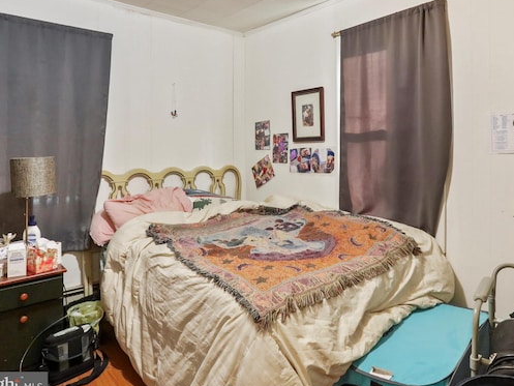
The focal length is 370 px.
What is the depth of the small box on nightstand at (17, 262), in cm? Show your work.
Edges: (16, 241), (16, 277)
Physical span: about 21.0 cm
Span in the image = 277 - 241 = 36 px
Depth = focal length * physical span / span in the image = 370 * 21.0 / 36 = 215.8 cm
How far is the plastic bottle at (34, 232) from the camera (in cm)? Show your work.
Edges: (33, 215), (33, 246)
Physical span: about 19.5 cm
Span in the image = 246 - 215 = 31 px
Depth = focal length * physical span / span in the image = 370 * 19.5 / 31 = 232.7 cm
